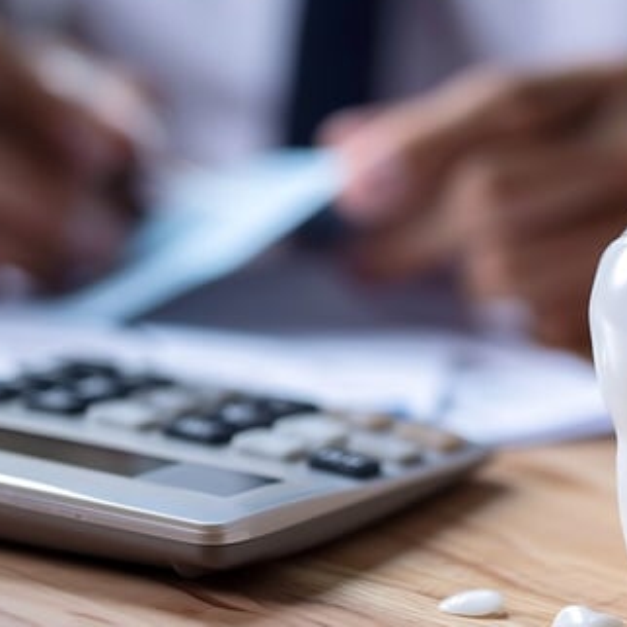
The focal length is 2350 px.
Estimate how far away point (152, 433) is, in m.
0.463
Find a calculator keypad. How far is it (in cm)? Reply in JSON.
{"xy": [219, 419], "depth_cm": 46.8}
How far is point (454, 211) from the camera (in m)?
0.634
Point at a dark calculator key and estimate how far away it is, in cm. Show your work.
Pixel: (345, 462)
Edges: (310, 456), (380, 470)
Span in the image = sqrt((380 - 310)^2 + (470 - 456)^2) = 71 px
Actual span ≈ 1.4 cm
Depth = focal length * actual span / span in the image = 2350 * 1.4 / 71 = 46.3 cm
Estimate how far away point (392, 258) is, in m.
0.651
